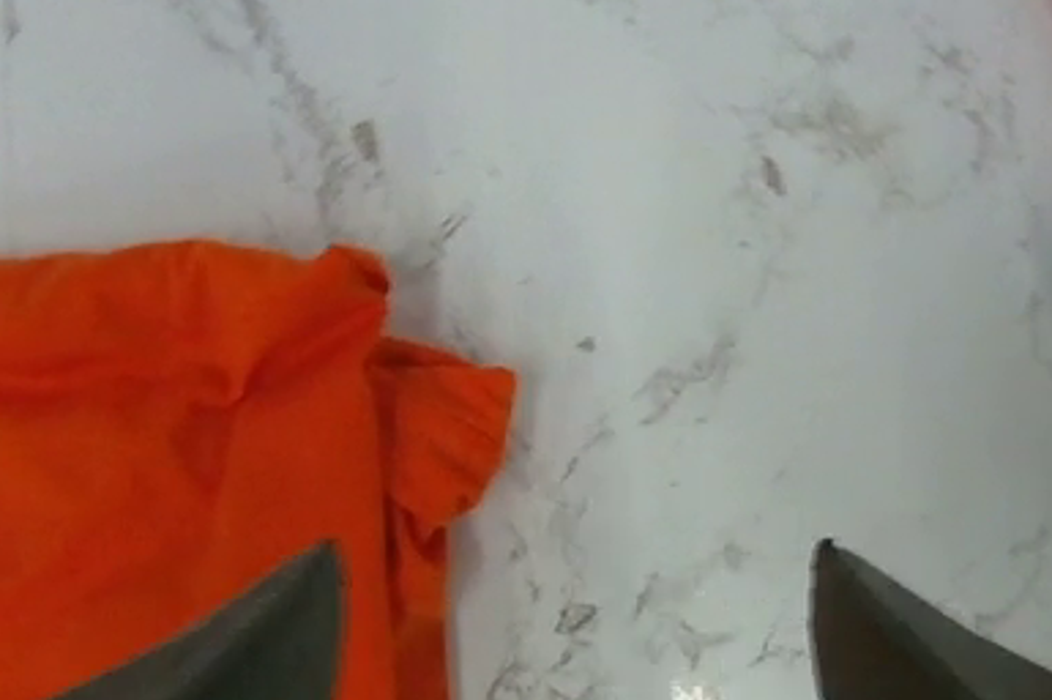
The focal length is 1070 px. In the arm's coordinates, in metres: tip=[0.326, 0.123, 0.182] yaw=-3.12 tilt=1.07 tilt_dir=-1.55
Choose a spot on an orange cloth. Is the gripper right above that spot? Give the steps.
Orange cloth: pixel (1, 471)
Spot straight below the gripper: (579, 613)
Error right in the picture: about -0.156 m
Error up in the picture: about 0.037 m
Picture right, in the arm's axes = (cos(yaw), sin(yaw)) = (cos(-3.12), sin(-3.12)) = (-1.000, -0.022)
Picture up, in the arm's axes = (-sin(yaw), cos(yaw)) = (0.022, -1.000)
Move = error right * picture right + error up * picture up = -0.156 * (-1.000, -0.022) + 0.037 * (0.022, -1.000) = (0.157, -0.034) m
Target = tip + move = (0.326, 0.123) + (0.157, -0.034) = (0.483, 0.089) m
Length of the move = sqrt(0.157^2 + (-0.034)^2) = 0.161 m
Lined up (within 0.02 m)? 0.161 >= 0.02, so no
